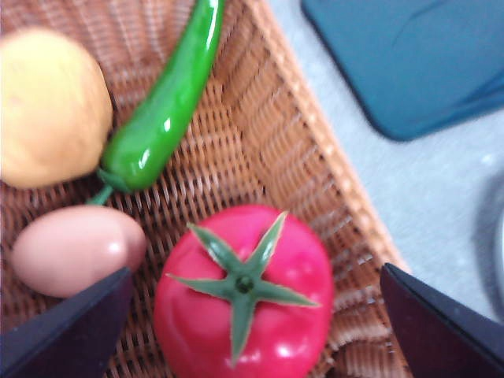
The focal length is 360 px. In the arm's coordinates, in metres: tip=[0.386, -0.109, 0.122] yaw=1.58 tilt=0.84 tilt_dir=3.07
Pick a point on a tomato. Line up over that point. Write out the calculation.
Tomato: at (245, 296)
Going straight down, the gripper lands at: (257, 285)
Error right in the image ≈ -0.005 m
Error up in the image ≈ -0.004 m
Image right, in the arm's axes = (cos(yaw), sin(yaw)) = (cos(1.58), sin(1.58)) = (-0.009, 1.000)
Image up, in the arm's axes = (-sin(yaw), cos(yaw)) = (-1.000, -0.009)
Move = error right * image right + error up * image up = -0.005 * (-0.009, 1.000) + (-0.004) * (-1.000, -0.009) = (0.004, -0.005) m
New position = tip + move = (0.386, -0.109) + (0.004, -0.005) = (0.390, -0.114) m
Distance to move = sqrt(0.004^2 + (-0.005)^2) = 0.006 m
Lined up already (within 0.02 m)? 0.006 < 0.02, so yes
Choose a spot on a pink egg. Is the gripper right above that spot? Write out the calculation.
Pink egg: at (75, 247)
Going straight down, the gripper lands at: (257, 285)
Error right in the image ≈ -0.082 m
Error up in the image ≈ 0.023 m
Image right, in the arm's axes = (cos(yaw), sin(yaw)) = (cos(1.58), sin(1.58)) = (-0.009, 1.000)
Image up, in the arm's axes = (-sin(yaw), cos(yaw)) = (-1.000, -0.009)
Move = error right * image right + error up * image up = -0.082 * (-0.009, 1.000) + 0.023 * (-1.000, -0.009) = (-0.022, -0.082) m
New position = tip + move = (0.386, -0.109) + (-0.022, -0.082) = (0.364, -0.191) m
Distance to move = sqrt((-0.022)^2 + (-0.082)^2) = 0.085 m
Lined up (within 0.02 m)? 0.085 >= 0.02, so no
